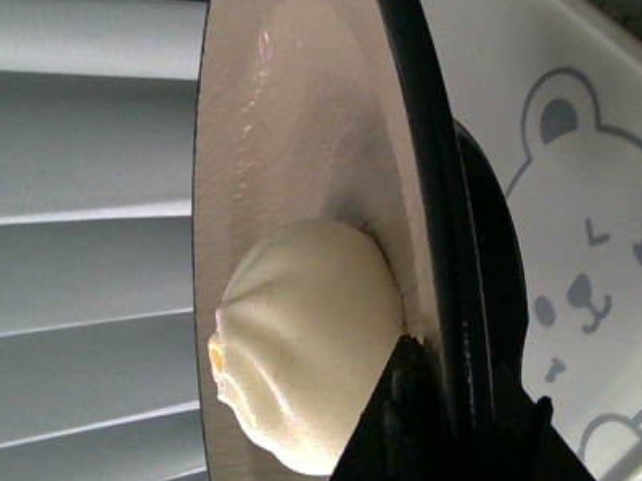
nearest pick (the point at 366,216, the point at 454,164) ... the point at 454,164
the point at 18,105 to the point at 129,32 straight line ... 98 millimeters
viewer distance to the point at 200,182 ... 269 millimeters
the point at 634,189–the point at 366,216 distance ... 72 millimeters
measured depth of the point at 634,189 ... 163 millimeters
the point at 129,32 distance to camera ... 368 millimeters
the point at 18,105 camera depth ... 413 millimeters
